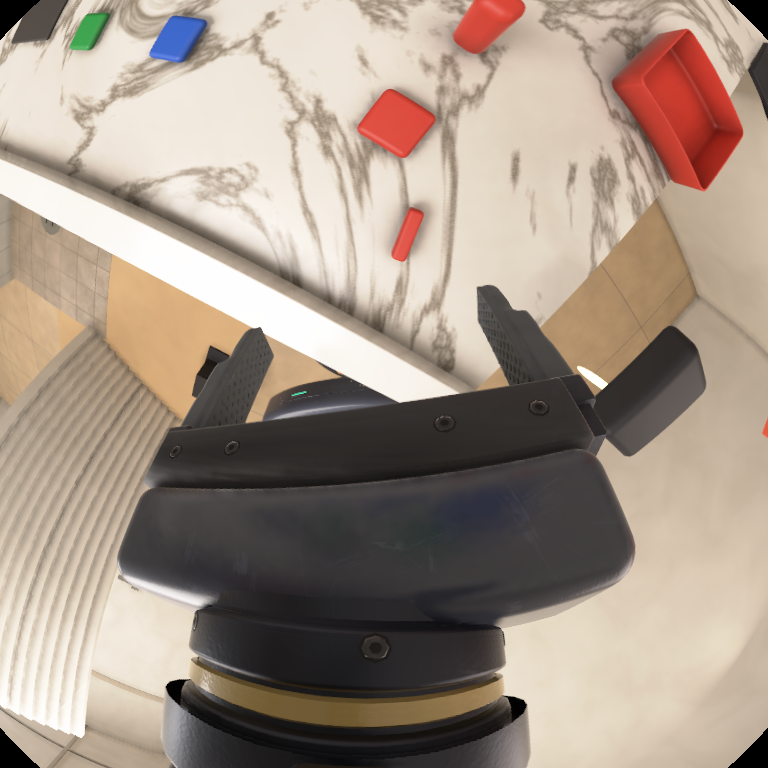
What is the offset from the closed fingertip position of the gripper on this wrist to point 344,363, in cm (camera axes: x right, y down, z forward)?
(-3.2, 1.0, 16.3)

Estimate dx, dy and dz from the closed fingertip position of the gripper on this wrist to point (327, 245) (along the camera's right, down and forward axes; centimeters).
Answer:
(-4.4, -9.7, 11.3)

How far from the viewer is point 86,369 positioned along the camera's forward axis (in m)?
1.183

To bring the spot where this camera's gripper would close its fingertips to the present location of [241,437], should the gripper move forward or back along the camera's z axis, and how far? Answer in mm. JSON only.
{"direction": "back", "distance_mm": 82}

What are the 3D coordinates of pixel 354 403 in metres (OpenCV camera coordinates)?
(-0.050, 0.033, 0.525)

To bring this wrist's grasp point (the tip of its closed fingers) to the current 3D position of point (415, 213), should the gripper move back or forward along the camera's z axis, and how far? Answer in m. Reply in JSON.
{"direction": "forward", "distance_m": 0.079}

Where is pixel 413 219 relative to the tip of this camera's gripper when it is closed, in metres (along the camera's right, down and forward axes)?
(0.033, -0.107, 0.082)

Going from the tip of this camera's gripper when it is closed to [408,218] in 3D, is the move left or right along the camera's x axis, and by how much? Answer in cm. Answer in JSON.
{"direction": "right", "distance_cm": 2.9}

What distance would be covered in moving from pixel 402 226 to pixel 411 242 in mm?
16

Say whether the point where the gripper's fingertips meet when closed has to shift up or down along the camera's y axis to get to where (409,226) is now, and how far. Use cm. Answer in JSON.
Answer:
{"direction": "up", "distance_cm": 10.2}

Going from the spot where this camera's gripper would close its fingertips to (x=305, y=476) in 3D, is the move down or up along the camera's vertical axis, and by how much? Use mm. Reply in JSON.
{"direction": "down", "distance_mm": 50}

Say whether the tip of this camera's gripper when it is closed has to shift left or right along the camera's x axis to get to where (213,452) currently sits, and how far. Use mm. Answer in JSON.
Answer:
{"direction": "left", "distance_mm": 34}

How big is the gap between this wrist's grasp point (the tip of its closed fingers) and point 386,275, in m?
0.152

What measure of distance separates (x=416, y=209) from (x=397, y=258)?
47 millimetres

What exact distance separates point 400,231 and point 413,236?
0.040 ft

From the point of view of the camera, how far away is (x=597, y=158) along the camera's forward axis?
19.3 cm

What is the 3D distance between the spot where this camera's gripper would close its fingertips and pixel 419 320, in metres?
0.174

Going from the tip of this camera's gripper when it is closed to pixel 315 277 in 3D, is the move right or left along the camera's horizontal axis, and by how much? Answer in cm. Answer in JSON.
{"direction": "left", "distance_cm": 5.8}

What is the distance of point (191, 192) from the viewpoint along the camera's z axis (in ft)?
0.718

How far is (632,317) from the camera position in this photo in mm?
1318
